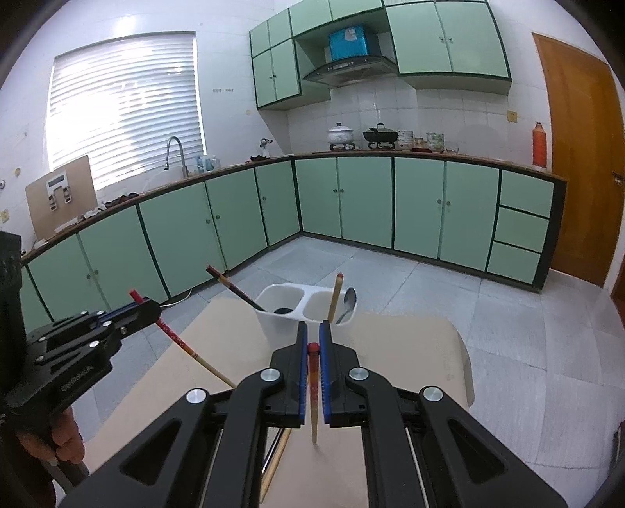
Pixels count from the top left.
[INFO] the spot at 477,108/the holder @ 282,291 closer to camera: The holder @ 282,291.
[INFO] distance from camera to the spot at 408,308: 1.2 metres.
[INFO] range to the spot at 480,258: 1.3 metres.
